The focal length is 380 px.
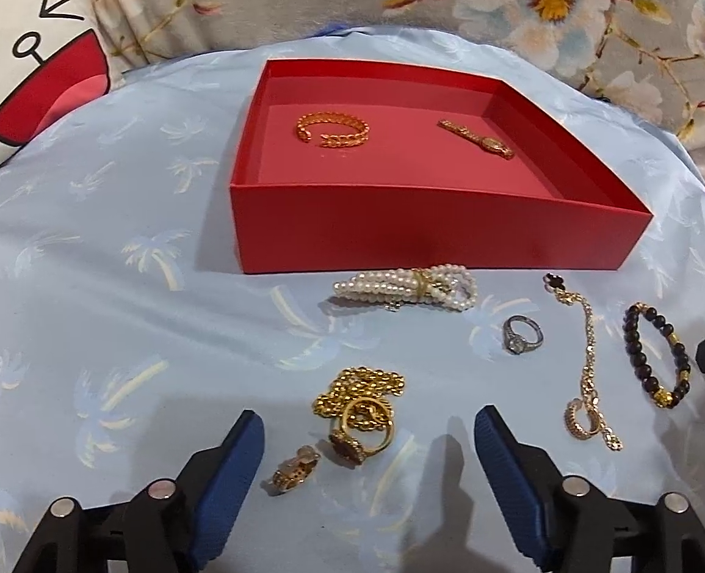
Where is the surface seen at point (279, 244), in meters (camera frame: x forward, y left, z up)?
(0.166, 0.033, 0.019)

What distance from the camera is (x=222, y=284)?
0.560 feet

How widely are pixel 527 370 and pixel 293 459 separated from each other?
0.107 metres

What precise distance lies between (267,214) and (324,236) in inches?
1.09

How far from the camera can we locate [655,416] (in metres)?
0.136

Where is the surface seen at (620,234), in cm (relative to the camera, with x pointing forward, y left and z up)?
(18.7, -16.4, 3.5)

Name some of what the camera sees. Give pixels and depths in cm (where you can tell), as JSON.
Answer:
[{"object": "silver ring", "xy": [523, 335]}, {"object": "dark bead bracelet", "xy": [659, 354]}, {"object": "pearl bracelet", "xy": [406, 286]}, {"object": "red open box", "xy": [427, 234], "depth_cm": 17.3}, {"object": "gold bangle", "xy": [332, 129]}, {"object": "gold watch", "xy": [479, 140], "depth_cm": 31.1}]

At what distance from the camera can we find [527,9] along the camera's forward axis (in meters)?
0.361

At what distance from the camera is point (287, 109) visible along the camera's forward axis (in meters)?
0.328

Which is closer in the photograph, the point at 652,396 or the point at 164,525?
the point at 164,525

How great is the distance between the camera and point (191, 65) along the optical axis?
39.3 centimetres

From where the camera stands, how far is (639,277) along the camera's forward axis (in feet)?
0.701

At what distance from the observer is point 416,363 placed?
0.492ft

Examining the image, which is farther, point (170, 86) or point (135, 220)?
point (170, 86)

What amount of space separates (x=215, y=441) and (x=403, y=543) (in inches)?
2.88

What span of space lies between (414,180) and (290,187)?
133 millimetres

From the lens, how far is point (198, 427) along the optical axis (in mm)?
120

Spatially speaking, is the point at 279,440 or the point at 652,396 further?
the point at 652,396
